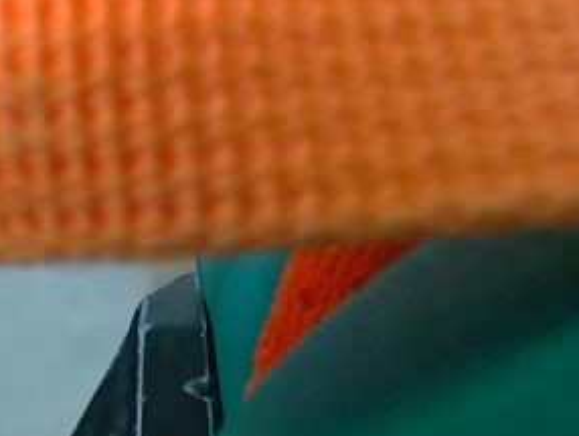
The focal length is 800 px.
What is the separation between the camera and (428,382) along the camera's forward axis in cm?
4.8

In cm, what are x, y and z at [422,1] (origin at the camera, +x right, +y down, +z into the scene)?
(0.9, -1.5, 5.6)

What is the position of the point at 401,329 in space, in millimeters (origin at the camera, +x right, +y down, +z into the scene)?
(7, 7, 53)

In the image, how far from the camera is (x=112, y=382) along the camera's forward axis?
3.02 inches

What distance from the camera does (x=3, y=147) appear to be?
0.158 feet

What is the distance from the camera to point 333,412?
50 millimetres

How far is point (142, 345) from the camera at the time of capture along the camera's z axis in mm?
74

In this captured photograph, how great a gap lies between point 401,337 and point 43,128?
0.026 m

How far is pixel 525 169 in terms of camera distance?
47mm

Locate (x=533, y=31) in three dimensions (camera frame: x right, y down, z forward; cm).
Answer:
(1.6, -1.3, 5.7)

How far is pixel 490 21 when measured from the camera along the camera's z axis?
57mm

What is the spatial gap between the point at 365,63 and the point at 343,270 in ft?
0.054

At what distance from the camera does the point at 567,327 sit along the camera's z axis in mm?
47

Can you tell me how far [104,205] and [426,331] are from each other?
0.022 metres

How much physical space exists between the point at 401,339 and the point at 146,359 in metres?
0.029

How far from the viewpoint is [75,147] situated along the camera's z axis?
1.94 inches
